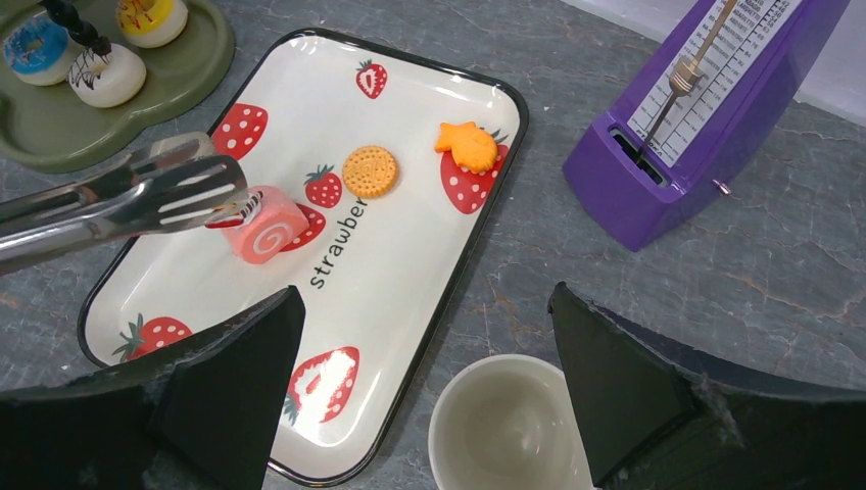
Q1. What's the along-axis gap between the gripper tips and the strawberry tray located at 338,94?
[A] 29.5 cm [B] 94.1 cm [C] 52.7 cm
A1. [A] 29.5 cm

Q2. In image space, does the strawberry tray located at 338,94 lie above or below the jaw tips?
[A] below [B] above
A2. [B] above

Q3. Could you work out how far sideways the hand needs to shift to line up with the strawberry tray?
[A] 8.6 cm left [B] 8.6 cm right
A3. [A] 8.6 cm left

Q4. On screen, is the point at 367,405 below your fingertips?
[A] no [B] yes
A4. [B] yes

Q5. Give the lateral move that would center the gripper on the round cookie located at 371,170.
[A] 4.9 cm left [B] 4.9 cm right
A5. [A] 4.9 cm left

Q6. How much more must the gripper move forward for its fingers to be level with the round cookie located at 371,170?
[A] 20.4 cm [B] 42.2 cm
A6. [A] 20.4 cm

